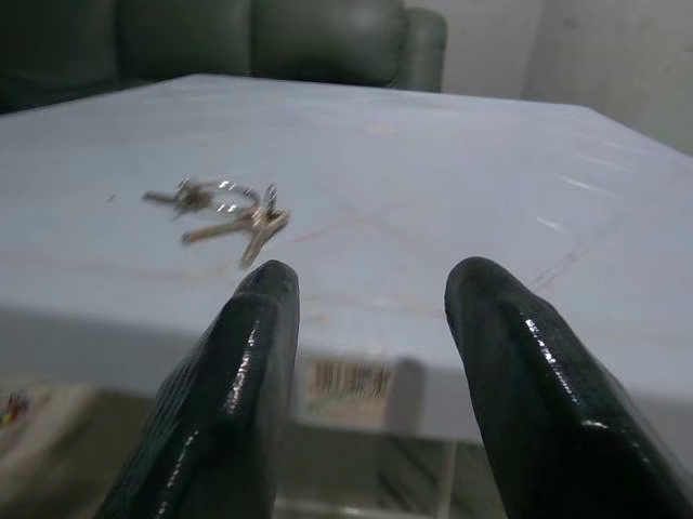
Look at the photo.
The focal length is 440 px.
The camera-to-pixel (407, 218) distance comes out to 29.8 centimeters.
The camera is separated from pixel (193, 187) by 30.9 centimeters.
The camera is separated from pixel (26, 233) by 24.7 centimeters.
